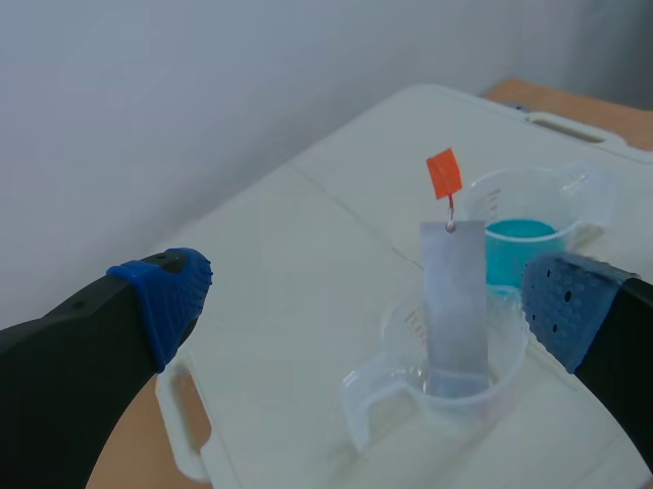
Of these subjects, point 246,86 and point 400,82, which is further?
point 400,82

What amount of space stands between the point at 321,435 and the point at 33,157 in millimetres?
564

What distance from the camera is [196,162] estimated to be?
702mm

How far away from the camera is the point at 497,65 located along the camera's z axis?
38.07 inches

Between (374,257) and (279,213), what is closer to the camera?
(374,257)

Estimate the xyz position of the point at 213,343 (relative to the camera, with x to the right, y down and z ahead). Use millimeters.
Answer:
(-124, 98, 428)

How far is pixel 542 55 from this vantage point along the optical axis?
3.397 ft

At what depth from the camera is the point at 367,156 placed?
0.575 metres

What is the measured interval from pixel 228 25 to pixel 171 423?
0.570 metres

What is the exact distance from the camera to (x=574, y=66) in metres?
1.139

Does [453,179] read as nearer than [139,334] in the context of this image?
No

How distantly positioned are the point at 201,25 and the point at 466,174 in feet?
1.487

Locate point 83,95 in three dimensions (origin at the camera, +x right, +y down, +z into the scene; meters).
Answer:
(-0.352, -0.225, 0.566)

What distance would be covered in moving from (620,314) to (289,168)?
571mm

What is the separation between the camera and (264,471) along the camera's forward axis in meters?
0.322

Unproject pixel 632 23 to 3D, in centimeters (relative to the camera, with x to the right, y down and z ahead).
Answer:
(89.7, -68.1, 118.2)

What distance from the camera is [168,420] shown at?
1.285 feet

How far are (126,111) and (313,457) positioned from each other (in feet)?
1.842

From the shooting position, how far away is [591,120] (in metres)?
0.811

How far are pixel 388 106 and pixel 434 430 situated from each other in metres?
0.512

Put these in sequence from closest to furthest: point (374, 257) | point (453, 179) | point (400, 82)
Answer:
point (453, 179) → point (374, 257) → point (400, 82)

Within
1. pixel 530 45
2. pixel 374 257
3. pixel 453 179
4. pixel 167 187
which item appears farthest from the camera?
pixel 530 45

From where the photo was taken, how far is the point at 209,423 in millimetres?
373
